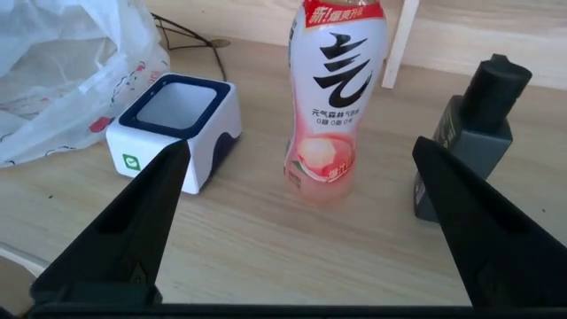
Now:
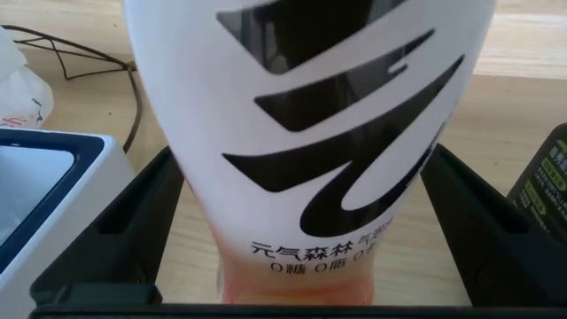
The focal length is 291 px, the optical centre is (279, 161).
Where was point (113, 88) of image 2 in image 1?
[203, 58]
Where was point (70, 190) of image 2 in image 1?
[217, 105]
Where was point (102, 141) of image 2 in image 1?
[228, 85]
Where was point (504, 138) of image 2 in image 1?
hidden
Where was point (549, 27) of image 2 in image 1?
[530, 44]
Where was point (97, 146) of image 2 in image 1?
[226, 87]
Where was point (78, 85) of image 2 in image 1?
[178, 54]
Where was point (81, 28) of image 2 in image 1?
[179, 12]
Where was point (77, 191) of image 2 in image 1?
[220, 106]
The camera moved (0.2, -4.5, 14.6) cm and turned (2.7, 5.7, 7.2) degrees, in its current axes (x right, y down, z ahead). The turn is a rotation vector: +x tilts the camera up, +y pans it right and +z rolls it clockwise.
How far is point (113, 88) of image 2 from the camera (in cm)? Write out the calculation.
Match in image 1: (203, 58)
Lens distortion: small
With the camera's turn undone = (203, 58) rotated by (-2.7, -5.7, -7.2) degrees = (161, 82)
Disparity in x = 161 - 113 = 48 px
Pixels from centre = 161 - 279 = -118 px
Depth = (focal length × move right - pixels from centre × move ahead) / disparity = (291 × 0.2 - (-118) × 14.6) / 48 = (58.2 - (-1722.8)) / 48 = 1781 / 48 = 37.1 cm
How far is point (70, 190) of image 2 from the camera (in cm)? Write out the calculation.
Match in image 1: (217, 105)
Lens distortion: small
With the camera's turn undone = (217, 105) rotated by (-2.7, -5.7, -7.2) degrees = (181, 128)
Disparity in x = 181 - 70 = 111 px
Pixels from centre = 181 - 279 = -98 px
Depth = (focal length × move right - pixels from centre × move ahead) / disparity = (291 × 0.2 - (-98) × 14.6) / 111 = (58.2 - (-1430.8)) / 111 = 1489 / 111 = 13.4 cm
